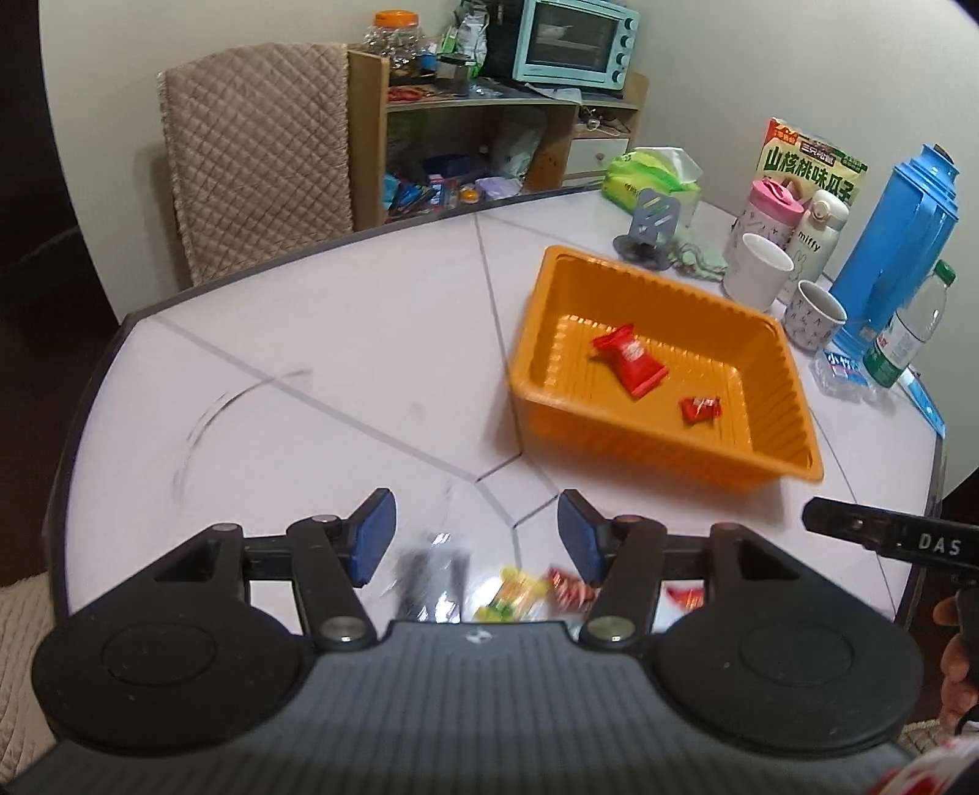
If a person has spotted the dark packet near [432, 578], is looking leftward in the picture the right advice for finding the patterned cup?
no

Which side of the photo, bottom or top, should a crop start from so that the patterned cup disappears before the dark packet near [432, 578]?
top

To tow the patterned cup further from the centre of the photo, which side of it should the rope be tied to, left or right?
right

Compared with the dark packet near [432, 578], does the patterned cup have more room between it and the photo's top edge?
no

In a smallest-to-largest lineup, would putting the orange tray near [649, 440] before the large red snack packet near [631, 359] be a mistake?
yes

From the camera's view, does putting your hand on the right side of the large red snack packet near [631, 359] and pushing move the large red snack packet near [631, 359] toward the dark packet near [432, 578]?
yes

